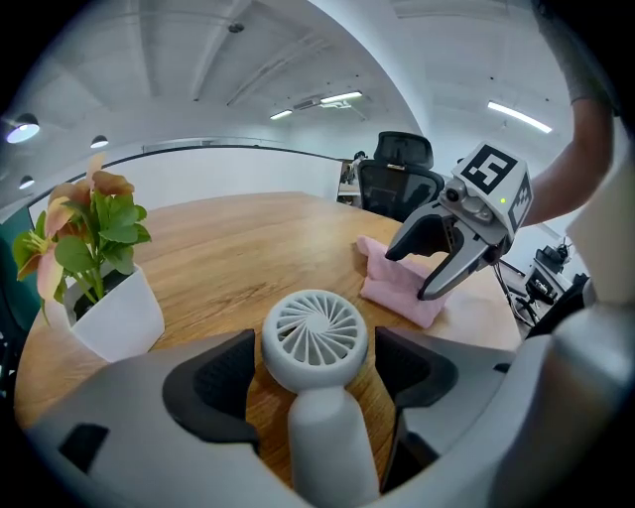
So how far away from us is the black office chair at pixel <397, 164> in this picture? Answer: 667 millimetres, roughly.
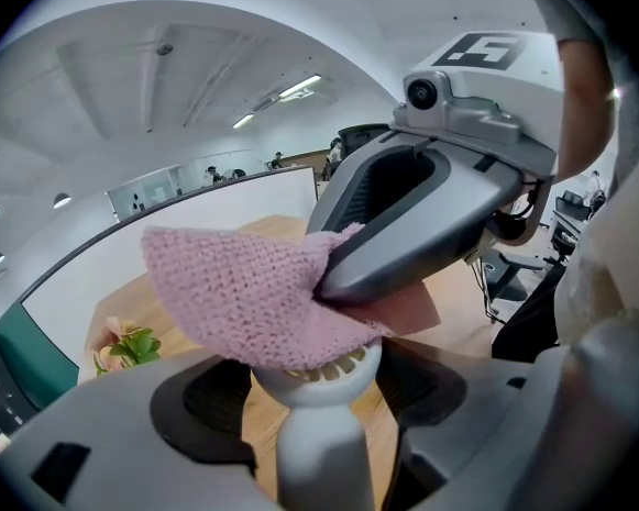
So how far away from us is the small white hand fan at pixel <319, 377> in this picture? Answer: 55 millimetres, roughly.
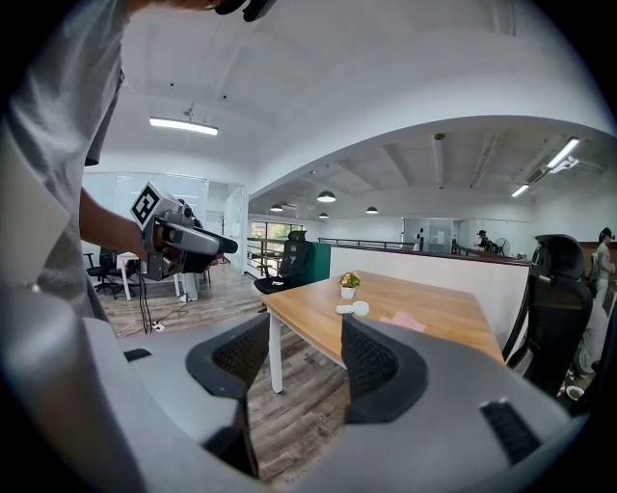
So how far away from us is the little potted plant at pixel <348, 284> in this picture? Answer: 726 millimetres, roughly.
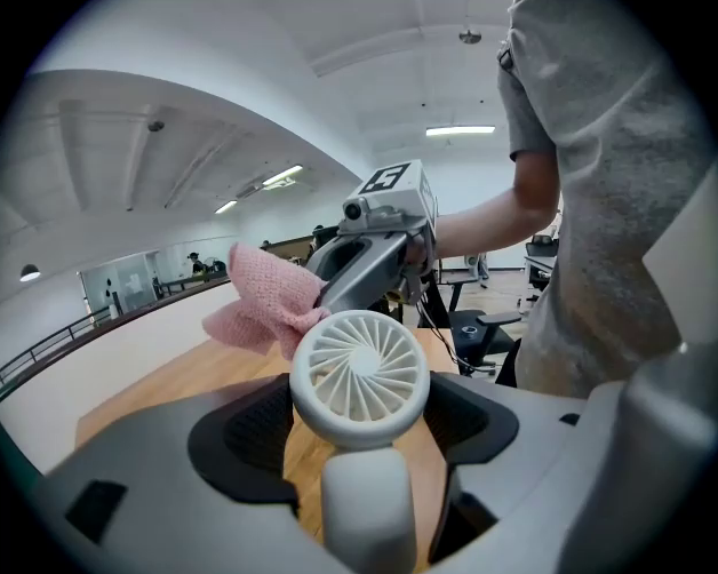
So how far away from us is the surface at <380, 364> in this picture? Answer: 96 millimetres, roughly.
